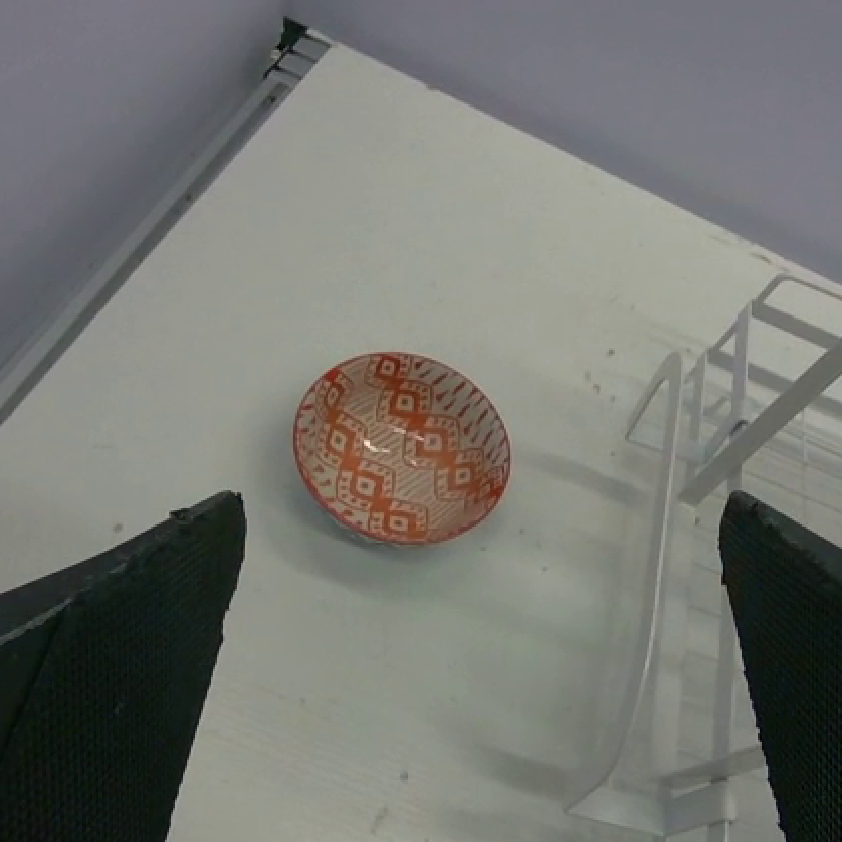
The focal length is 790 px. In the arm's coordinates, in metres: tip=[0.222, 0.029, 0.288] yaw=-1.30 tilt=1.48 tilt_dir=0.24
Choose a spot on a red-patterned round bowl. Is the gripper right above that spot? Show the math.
Red-patterned round bowl: at (398, 441)
Spot straight below the gripper: (309, 811)
Offset right in the image: about 0.021 m
Offset up in the image: about 0.201 m
Image right, in the arm's axes = (cos(yaw), sin(yaw)) = (cos(-1.30), sin(-1.30)) = (0.267, -0.964)
Image up, in the arm's axes = (-sin(yaw), cos(yaw)) = (0.964, 0.267)
Move = offset right * image right + offset up * image up = 0.021 * (0.267, -0.964) + 0.201 * (0.964, 0.267) = (0.199, 0.033) m
Target = tip + move = (0.222, 0.029) + (0.199, 0.033) = (0.421, 0.062) m
Distance to move = sqrt(0.199^2 + 0.033^2) = 0.202 m
Lined up (within 0.02 m)? 0.202 >= 0.02, so no
